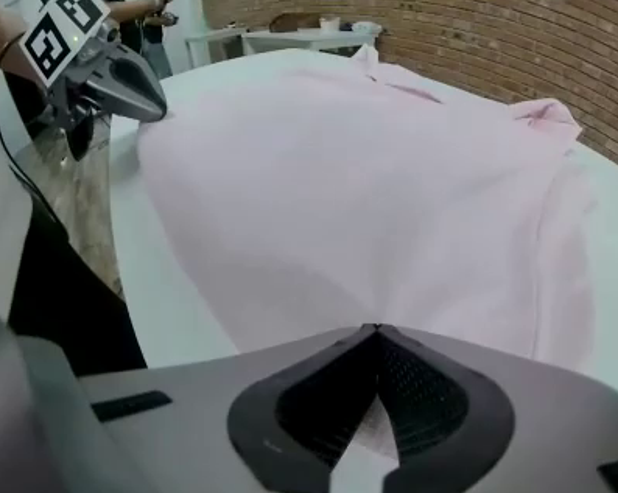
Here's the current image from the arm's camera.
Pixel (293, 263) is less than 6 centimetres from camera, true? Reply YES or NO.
NO.
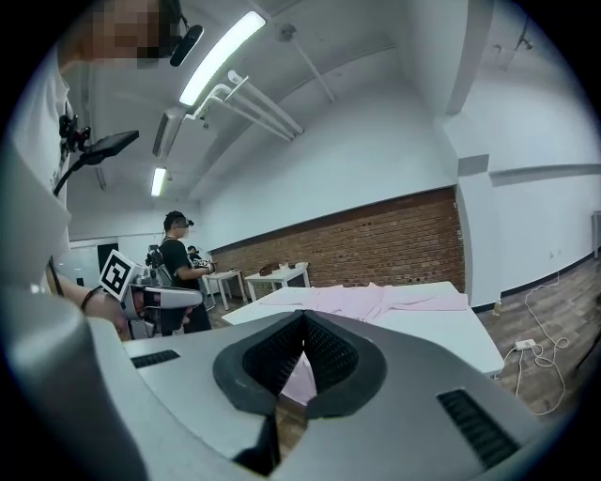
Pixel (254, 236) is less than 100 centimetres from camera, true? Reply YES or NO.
NO.
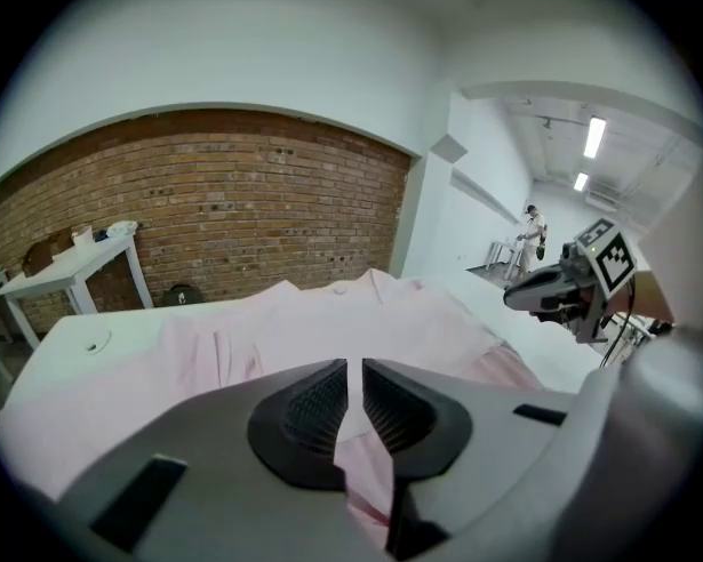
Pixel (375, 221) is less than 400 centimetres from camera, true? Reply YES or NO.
YES.
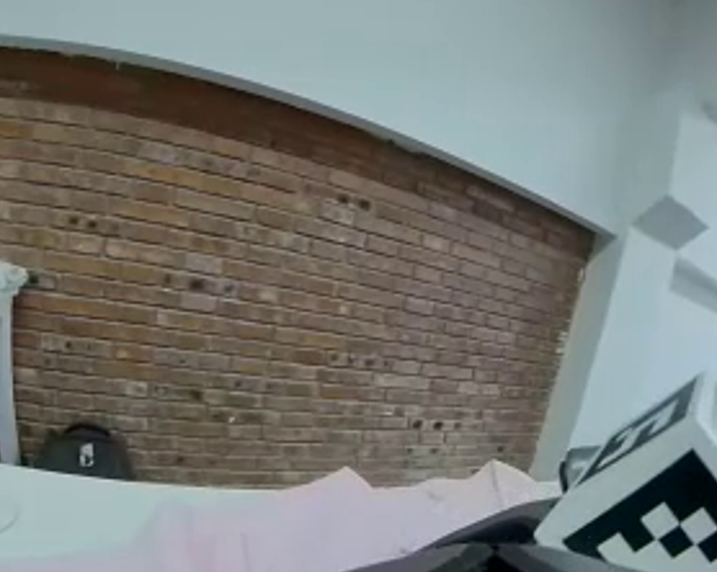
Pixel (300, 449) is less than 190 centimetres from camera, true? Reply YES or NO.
YES.
